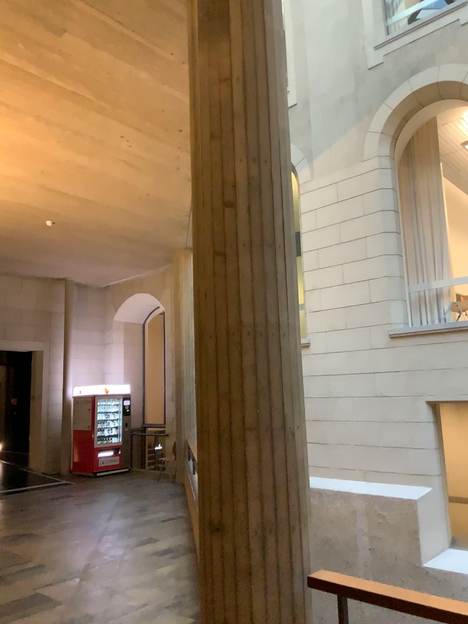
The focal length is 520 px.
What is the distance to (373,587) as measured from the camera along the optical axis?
2.02 m

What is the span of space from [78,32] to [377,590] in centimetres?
450

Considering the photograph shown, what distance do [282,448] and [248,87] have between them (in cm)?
177

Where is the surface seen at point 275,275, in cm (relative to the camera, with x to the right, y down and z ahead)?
(20, -14, 247)

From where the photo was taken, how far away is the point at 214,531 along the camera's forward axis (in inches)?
91.8

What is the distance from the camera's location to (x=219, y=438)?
2383mm

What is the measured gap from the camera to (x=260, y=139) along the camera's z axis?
8.52 ft

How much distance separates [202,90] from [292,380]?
1.55m

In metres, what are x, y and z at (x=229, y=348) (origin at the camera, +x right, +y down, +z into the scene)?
(-0.02, 0.20, 2.40)

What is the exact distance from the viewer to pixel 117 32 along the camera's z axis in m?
4.41

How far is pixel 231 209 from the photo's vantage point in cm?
251

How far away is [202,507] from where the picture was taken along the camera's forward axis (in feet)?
7.83

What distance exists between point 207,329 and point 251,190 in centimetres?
71

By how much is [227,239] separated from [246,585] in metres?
1.54

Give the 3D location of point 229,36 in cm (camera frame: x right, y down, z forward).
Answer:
(-2, -138, 266)

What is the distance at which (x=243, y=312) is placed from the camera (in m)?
2.40

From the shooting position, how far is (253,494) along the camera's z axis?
7.44 ft
